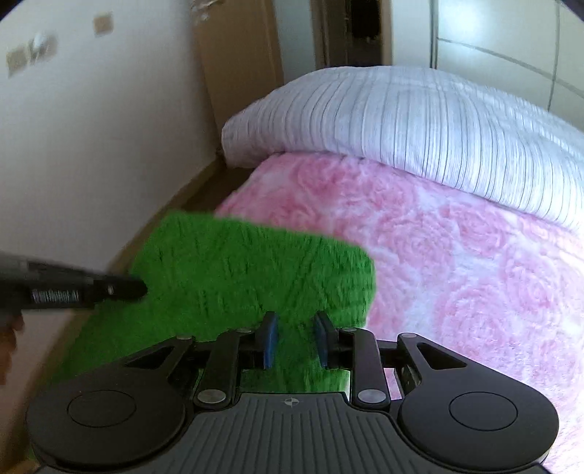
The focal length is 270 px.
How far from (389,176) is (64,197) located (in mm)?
1120

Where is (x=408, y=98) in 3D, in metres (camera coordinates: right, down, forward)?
(0.214, -0.269, 0.383)

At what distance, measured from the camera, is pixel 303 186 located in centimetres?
41.7

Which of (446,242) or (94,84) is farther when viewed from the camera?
(94,84)

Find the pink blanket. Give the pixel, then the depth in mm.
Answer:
[456,263], 291 mm

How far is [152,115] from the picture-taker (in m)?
1.091

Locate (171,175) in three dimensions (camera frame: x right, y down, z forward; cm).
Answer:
(-62.2, -41.6, 134.0)

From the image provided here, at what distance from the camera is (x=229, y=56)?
1.239m

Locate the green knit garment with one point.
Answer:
(234, 277)

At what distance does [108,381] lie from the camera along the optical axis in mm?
55

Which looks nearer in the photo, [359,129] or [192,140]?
[359,129]

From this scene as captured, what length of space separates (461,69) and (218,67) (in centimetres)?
151.5

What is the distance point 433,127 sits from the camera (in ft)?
1.187

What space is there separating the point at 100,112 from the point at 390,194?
1.153 metres

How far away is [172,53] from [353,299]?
149.3cm

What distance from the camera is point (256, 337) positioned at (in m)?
0.099

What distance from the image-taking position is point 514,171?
0.317 meters

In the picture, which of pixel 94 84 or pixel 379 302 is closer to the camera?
pixel 379 302

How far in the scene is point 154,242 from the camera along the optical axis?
0.758ft
